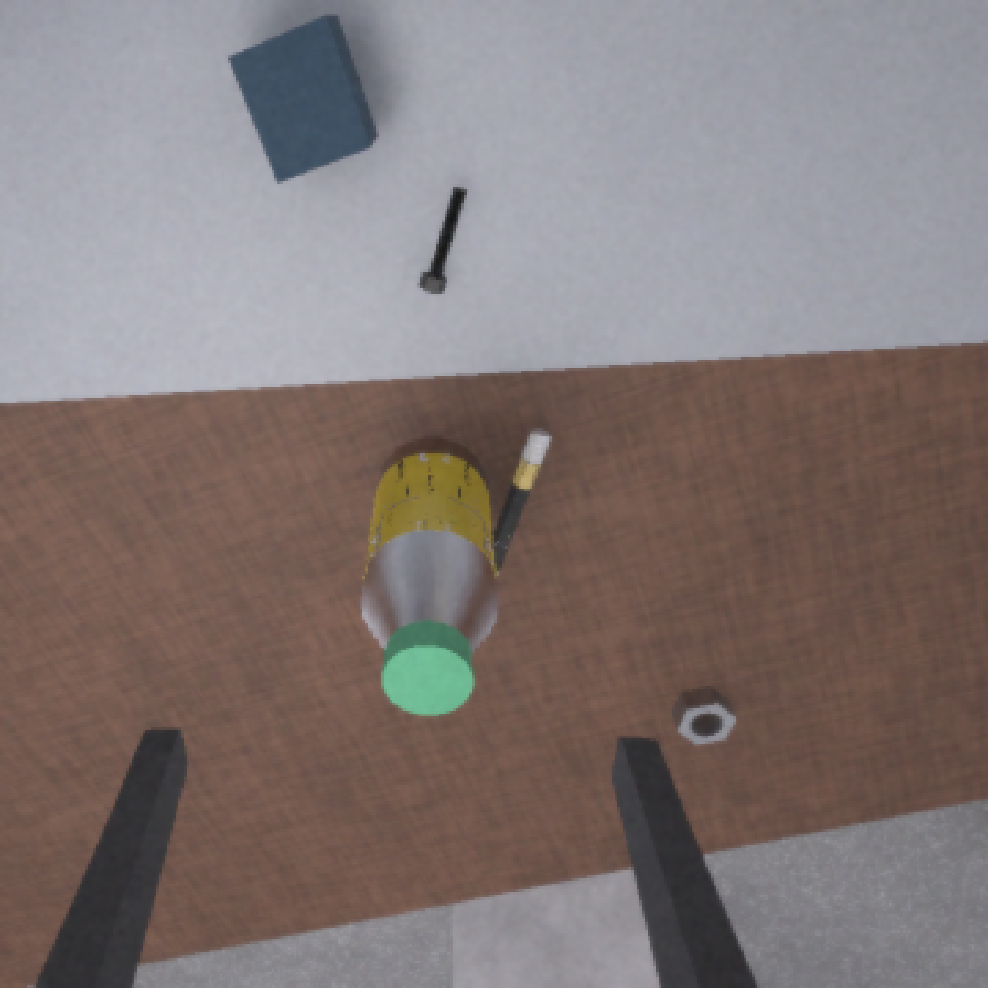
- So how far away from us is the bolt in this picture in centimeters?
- It's 32.8 centimetres away.
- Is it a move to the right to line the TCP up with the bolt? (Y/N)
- Y
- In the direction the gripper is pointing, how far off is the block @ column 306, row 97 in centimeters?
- Looks like 22.2 centimetres.
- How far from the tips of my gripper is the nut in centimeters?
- I'd put it at 37.0 centimetres.
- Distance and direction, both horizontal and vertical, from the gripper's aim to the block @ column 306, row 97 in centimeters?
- 3.4 centimetres left and 6.5 centimetres up should do it.
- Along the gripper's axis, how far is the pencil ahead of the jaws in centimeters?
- 23.9 centimetres ahead.
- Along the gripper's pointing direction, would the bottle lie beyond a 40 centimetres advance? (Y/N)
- N
